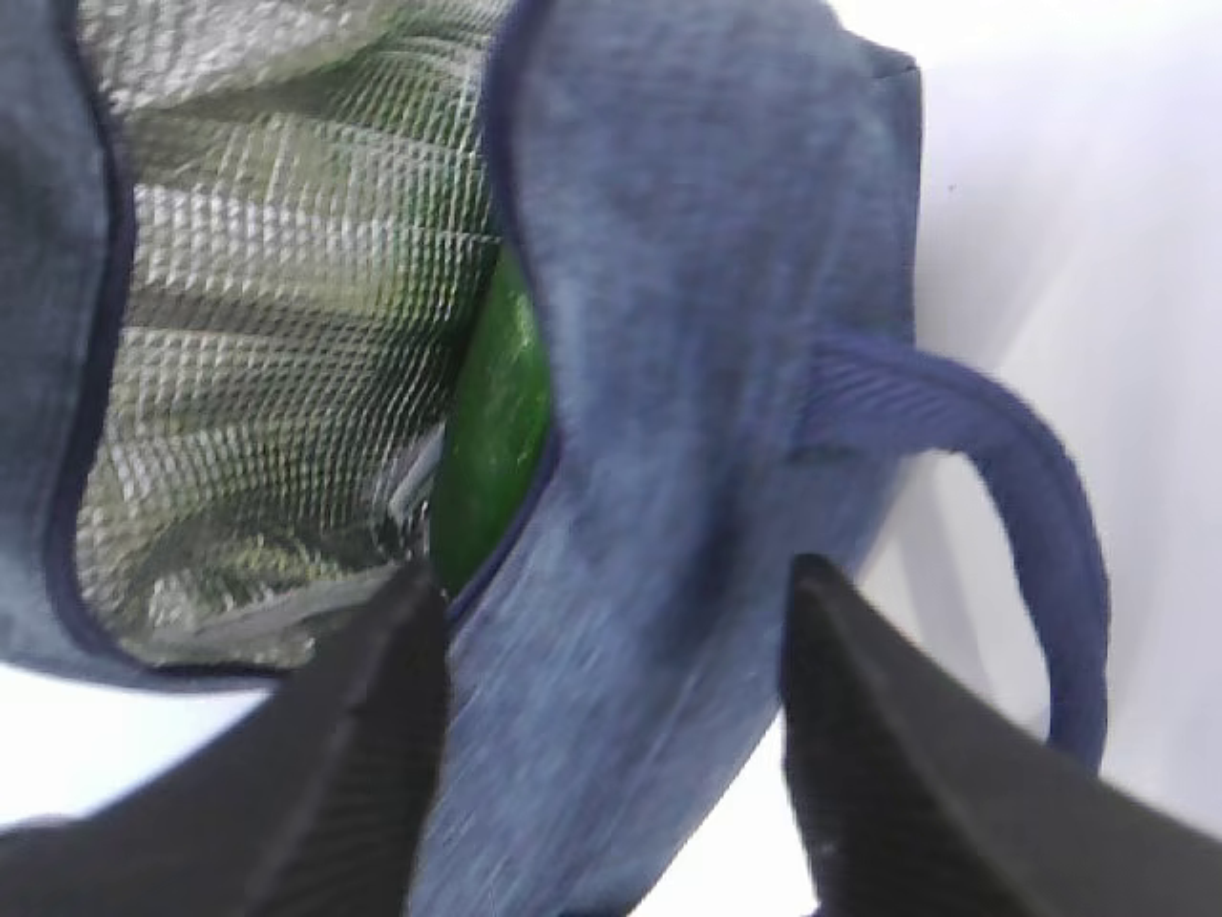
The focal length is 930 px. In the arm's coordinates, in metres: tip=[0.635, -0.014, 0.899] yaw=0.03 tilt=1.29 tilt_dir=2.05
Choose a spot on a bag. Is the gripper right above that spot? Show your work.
Bag: pixel (291, 348)
Where the gripper would land: (1187, 768)
Offset right in the picture ~ -0.108 m
Offset up in the picture ~ 0.110 m
Picture right, in the arm's axes = (cos(yaw), sin(yaw)) = (cos(0.03), sin(0.03)) = (1.000, 0.030)
Picture up, in the arm's axes = (-sin(yaw), cos(yaw)) = (-0.030, 1.000)
Move = offset right * picture right + offset up * picture up = -0.108 * (1.000, 0.030) + 0.110 * (-0.030, 1.000) = (-0.111, 0.107) m
Target = tip + move = (0.635, -0.014) + (-0.111, 0.107) = (0.524, 0.093) m
Length of the move = sqrt((-0.111)**2 + 0.107**2) = 0.154 m
Lined up (within 0.02 m)? 0.154 >= 0.02, so no
